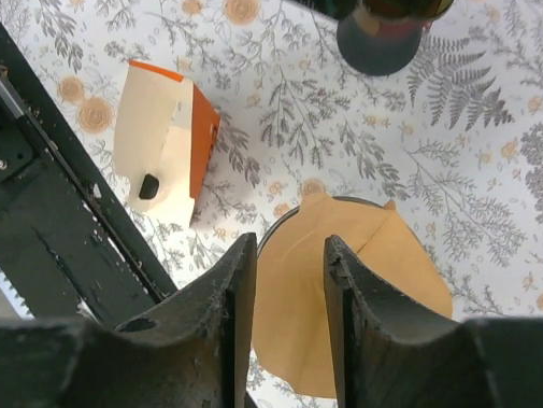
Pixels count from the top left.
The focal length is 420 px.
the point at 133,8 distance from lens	47.6 cm
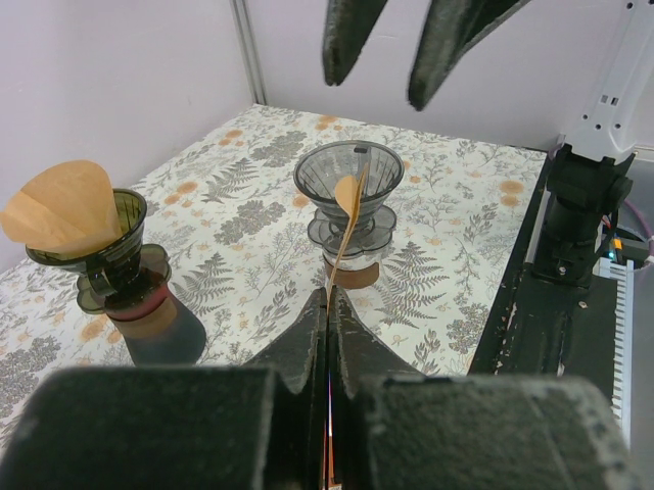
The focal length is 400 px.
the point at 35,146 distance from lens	64.4 cm
